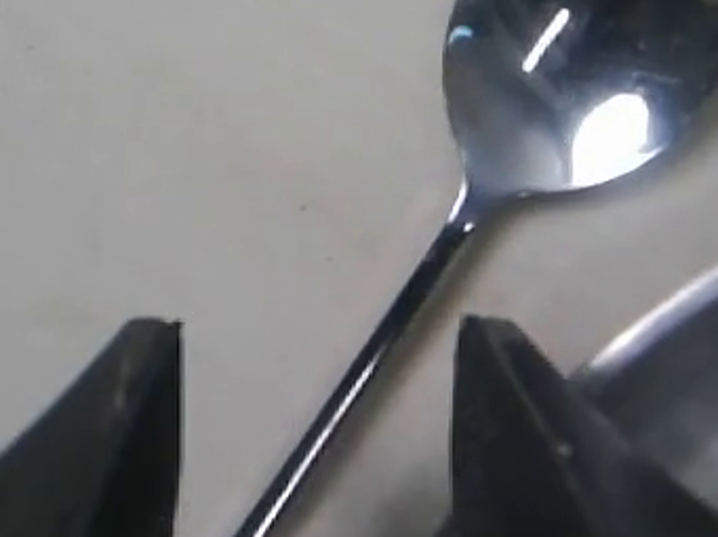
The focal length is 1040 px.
Operator: Would the horizontal pixel coordinate of the centre be larger than that of the spoon @ (582, 76)?
Robot: no
Operator: Suppose the spoon @ (582, 76) gets flicked horizontally so it leaves the picture as soon as possible. Does it go left or right?
Robot: right
